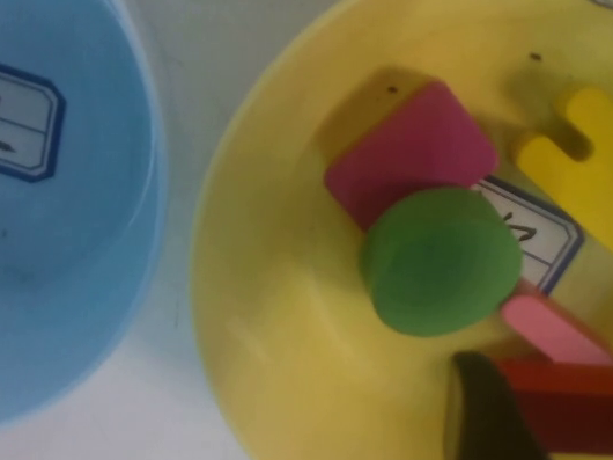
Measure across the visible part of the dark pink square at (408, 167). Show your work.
Real span ≈ 3.3 cm
Endpoints: (350, 215), (471, 117)
Span in the image = √((471 − 350)² + (215 − 117)²) = 156 px
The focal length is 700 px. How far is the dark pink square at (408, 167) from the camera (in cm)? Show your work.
Distance = focal length × real span ÷ span in the image = 700 × 3.3 ÷ 156 = 14.8 cm
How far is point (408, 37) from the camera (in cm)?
14.5
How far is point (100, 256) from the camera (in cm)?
17.5
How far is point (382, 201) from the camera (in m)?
0.152
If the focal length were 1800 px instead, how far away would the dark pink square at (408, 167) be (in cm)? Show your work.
Distance = focal length × real span ÷ span in the image = 1800 × 3.3 ÷ 156 = 38.1 cm
